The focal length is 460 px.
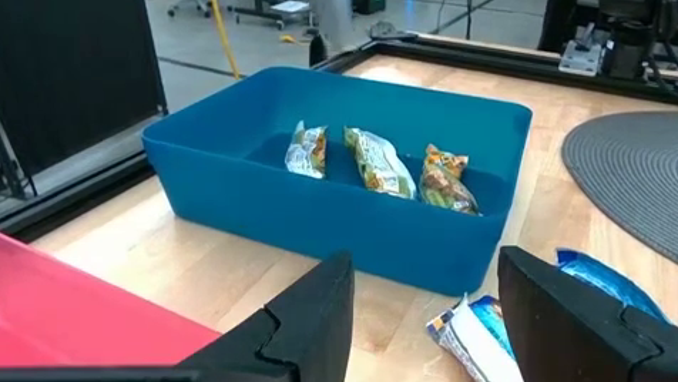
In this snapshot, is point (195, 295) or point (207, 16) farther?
point (207, 16)

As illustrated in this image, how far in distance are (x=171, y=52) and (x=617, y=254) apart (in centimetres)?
259.9

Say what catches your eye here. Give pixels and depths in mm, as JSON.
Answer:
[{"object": "blue-and-white bar", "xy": [486, 347], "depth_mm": 224}]

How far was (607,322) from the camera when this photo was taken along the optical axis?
0.216ft

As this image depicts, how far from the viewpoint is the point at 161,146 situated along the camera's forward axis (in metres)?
0.310

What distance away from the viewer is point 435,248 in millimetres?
263

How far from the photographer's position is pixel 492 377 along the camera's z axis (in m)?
0.215

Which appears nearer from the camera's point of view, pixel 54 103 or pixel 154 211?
pixel 154 211

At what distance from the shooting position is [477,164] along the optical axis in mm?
402

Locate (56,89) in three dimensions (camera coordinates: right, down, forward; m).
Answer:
(-0.924, -0.336, 1.585)

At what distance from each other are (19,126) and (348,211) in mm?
1600

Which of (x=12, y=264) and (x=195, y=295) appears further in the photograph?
(x=195, y=295)

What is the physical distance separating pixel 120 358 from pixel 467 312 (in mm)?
168

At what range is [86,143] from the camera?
173.0 centimetres

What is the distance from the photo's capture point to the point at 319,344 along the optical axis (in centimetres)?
7.2

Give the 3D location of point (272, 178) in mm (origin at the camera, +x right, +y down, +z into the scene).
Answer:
(-39, -7, 285)

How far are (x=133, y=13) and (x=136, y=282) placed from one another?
175.8cm

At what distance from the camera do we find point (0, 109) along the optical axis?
4.757 feet
